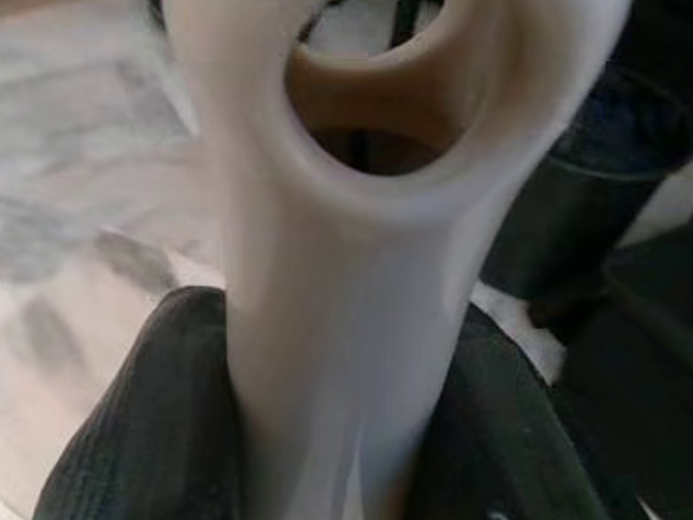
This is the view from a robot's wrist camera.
### What distance is point (630, 292) from the camera at, in centimeters? Format: JSON
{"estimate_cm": 91.8}

### distance camera point (153, 246)
I need it in centimeters. Format: JSON
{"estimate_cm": 119.2}

### Work out whether point (58, 301) or point (474, 424) is the more distant one. Format: JSON
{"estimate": "point (58, 301)"}

### Roughly how far is point (153, 246) from point (15, 422) in the actual scene, in centimeters? Format: JSON
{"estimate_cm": 36.8}

### farther from camera: point (653, 366) than point (255, 10)? Format: JSON
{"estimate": true}

### Range to point (15, 422), in centimeters? Format: JSON
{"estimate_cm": 93.4}

### distance from point (630, 292) to point (474, 424), in centimeters? Format: JSON
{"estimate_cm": 90.5}

